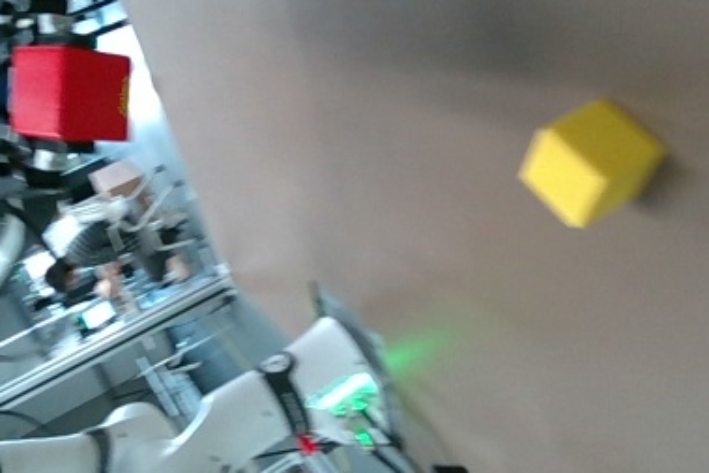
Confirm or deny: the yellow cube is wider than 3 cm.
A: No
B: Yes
B: Yes
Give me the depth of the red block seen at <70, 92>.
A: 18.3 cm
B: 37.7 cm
B: 37.7 cm
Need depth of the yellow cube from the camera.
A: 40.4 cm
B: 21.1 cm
A: 40.4 cm
